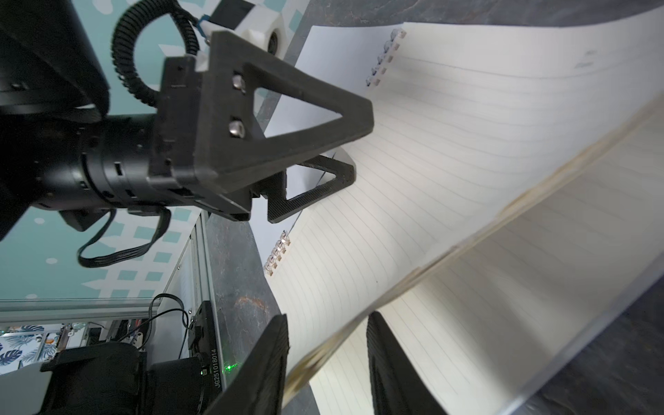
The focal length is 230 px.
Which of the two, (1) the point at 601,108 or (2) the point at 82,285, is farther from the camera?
(2) the point at 82,285

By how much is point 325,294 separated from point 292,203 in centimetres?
7.5

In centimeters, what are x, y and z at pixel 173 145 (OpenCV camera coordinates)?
(-6.7, -2.3, 10.2)

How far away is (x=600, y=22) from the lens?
0.11 meters

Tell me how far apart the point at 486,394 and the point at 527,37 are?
17.4cm

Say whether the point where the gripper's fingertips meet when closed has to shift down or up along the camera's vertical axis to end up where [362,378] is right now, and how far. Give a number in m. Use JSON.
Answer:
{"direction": "down", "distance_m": 0.060}

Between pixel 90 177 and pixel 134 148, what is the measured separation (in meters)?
0.03

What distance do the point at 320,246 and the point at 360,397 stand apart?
0.338 feet

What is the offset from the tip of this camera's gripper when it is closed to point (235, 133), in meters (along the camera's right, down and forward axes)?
(-0.039, -0.077, 0.003)

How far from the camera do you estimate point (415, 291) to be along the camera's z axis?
142 millimetres

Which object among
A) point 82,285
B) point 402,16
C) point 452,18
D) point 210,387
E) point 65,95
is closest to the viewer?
point 65,95

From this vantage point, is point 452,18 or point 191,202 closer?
point 191,202

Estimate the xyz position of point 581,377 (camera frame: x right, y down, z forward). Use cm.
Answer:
(9.8, 6.3, 8.9)

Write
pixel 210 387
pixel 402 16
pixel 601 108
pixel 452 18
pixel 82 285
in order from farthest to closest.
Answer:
pixel 82 285 > pixel 210 387 > pixel 402 16 > pixel 452 18 > pixel 601 108

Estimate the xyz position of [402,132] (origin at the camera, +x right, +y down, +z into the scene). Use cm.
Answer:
(5.6, -4.7, 17.1)

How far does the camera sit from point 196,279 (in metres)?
0.43

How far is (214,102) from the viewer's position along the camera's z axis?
0.10 m

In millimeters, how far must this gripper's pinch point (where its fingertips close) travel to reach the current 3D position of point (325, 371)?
108

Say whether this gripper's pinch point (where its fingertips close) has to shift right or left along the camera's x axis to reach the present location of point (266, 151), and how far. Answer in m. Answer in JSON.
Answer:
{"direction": "left", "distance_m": 0.027}

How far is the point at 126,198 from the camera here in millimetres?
140

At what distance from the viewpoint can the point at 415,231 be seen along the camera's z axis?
14.8 centimetres

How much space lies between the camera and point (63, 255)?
43.2cm

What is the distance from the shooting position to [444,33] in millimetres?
168

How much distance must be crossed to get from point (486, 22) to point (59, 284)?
74.5 cm

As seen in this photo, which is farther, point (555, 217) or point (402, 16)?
point (402, 16)

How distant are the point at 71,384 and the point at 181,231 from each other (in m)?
0.33

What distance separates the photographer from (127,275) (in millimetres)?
517
